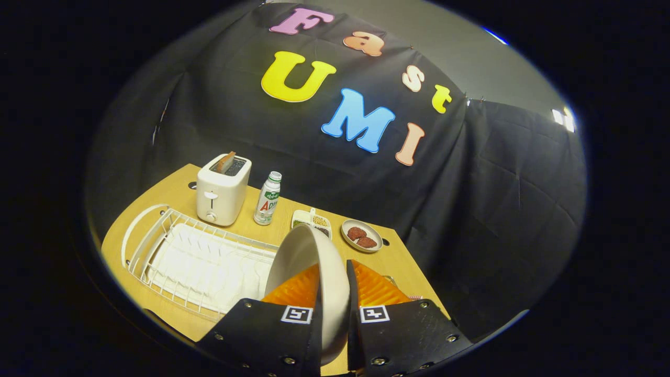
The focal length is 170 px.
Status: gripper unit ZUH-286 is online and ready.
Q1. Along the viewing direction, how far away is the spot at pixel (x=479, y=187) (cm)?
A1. I'd estimate 81cm.

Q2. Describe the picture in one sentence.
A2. A gripper with orange fingers holds a pale dish above a wooden table with a white toaster, a bottle, a white wire rack and a plate of brown food, in front of a black cloth with colourful letters.

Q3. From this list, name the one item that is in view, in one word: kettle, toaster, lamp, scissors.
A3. Toaster

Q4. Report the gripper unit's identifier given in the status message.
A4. The gripper unit's identifier is ZUH-286.

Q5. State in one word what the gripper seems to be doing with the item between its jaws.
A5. Holding

